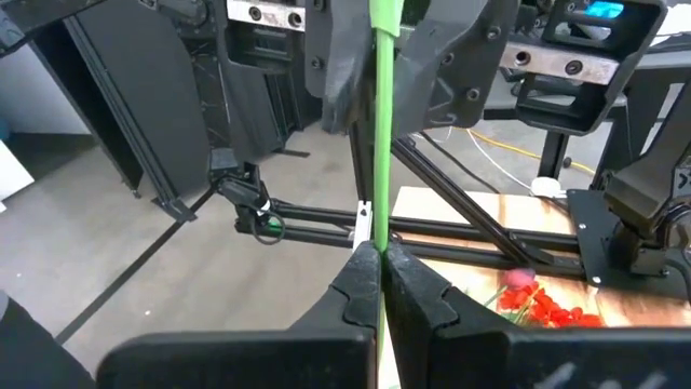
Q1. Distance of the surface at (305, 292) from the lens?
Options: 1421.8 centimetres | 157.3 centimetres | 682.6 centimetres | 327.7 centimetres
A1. 157.3 centimetres

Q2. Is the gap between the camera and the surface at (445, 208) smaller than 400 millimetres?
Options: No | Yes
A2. No

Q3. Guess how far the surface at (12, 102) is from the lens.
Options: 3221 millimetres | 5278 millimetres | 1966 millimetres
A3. 3221 millimetres

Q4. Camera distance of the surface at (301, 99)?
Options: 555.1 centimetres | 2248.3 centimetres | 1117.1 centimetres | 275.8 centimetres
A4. 275.8 centimetres

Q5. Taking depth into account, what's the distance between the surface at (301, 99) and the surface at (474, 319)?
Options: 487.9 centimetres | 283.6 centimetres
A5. 283.6 centimetres

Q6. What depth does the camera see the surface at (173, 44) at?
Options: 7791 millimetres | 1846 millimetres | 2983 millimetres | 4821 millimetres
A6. 1846 millimetres

